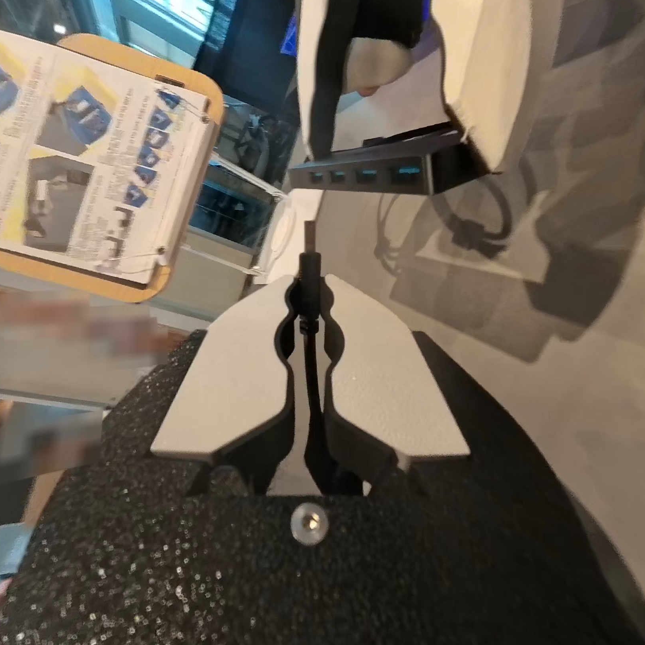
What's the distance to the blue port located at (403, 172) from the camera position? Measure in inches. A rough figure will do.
4 inches.
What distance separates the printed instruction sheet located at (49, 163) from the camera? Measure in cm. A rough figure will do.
39 centimeters.
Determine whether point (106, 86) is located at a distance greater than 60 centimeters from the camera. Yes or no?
No.
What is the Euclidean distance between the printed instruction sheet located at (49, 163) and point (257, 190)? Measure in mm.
3586 millimeters.
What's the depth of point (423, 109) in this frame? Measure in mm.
264 millimeters.
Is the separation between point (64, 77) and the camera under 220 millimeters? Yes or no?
No.
